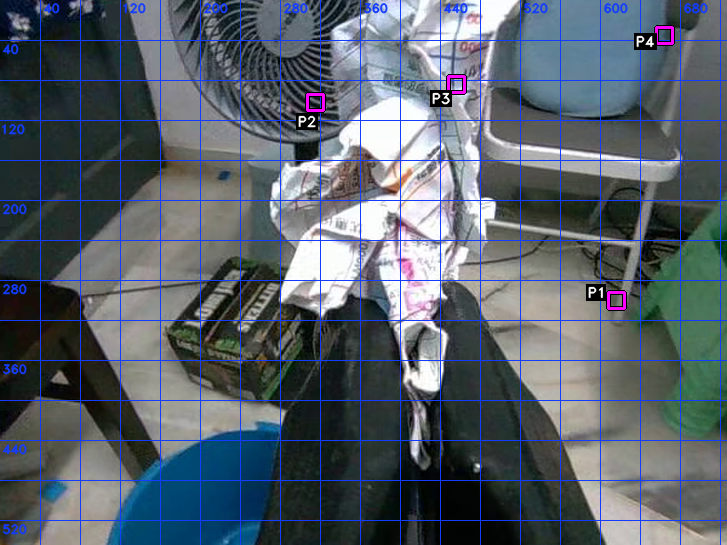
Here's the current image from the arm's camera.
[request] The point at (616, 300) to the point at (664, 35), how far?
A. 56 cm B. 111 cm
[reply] A.
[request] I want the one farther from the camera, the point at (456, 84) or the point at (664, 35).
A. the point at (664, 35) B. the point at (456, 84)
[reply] A.
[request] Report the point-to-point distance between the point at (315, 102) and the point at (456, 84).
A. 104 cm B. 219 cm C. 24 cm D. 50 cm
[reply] D.
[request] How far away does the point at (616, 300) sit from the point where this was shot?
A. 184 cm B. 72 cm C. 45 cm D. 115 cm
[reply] D.
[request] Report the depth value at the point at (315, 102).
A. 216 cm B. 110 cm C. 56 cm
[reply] C.
